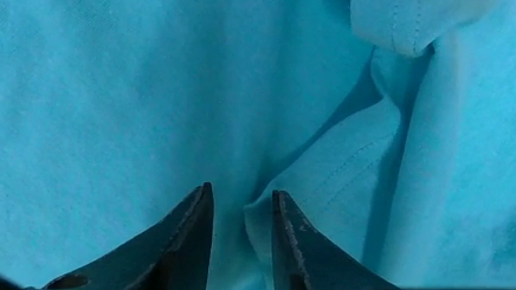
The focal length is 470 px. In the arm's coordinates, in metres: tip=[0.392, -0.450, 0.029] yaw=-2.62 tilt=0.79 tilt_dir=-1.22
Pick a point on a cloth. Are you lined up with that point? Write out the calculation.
Cloth: pixel (117, 33)
Spot straight below the gripper: (237, 192)
Offset right in the image ≈ -0.038 m
Offset up in the image ≈ 0.052 m
Image right, in the arm's axes = (cos(yaw), sin(yaw)) = (cos(-2.62), sin(-2.62)) = (-0.867, -0.498)
Image up, in the arm's axes = (-sin(yaw), cos(yaw)) = (0.498, -0.867)
Move = offset right · image right + offset up · image up = -0.038 · (-0.867, -0.498) + 0.052 · (0.498, -0.867) = (0.059, -0.026) m
Target = tip + move = (0.392, -0.450) + (0.059, -0.026) = (0.451, -0.476) m
Distance to move = √(0.059² + (-0.026)²) = 0.064 m
Lined up (within 0.02 m)? 0.064 ≥ 0.02, so no
